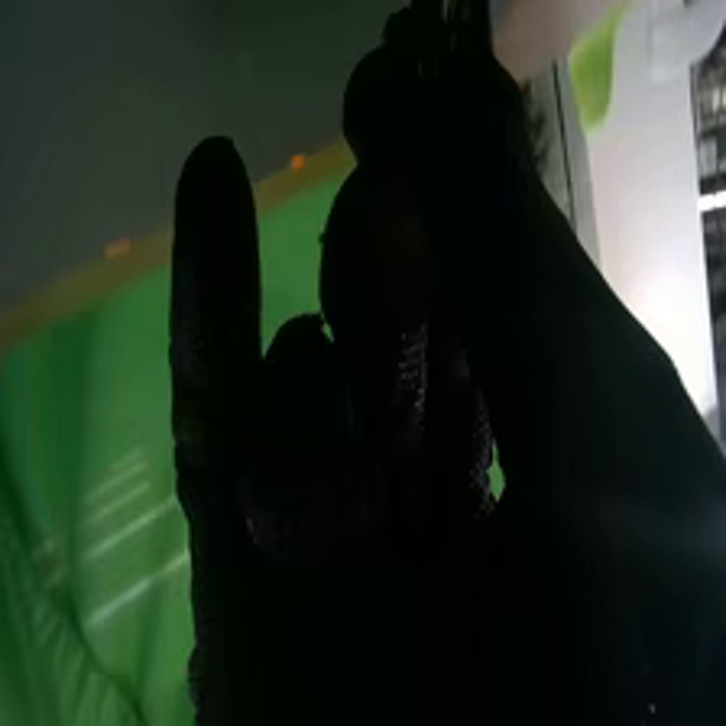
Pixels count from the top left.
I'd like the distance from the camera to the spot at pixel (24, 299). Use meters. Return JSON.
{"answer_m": 0.276}
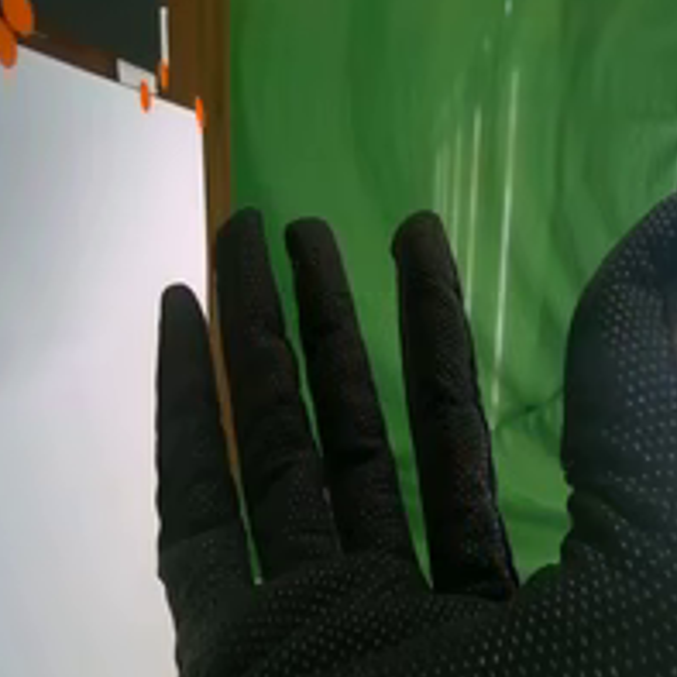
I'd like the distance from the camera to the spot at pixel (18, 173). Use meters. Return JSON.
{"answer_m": 0.213}
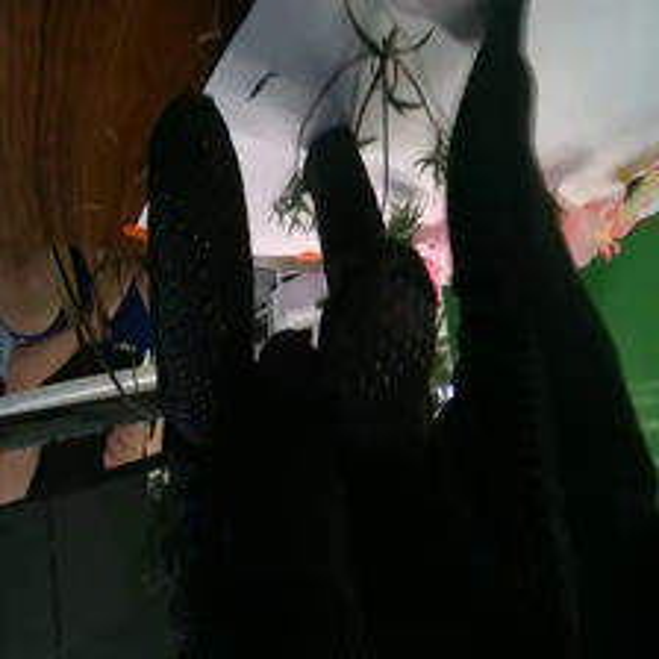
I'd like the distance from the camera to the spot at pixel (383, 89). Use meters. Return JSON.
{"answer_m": 0.116}
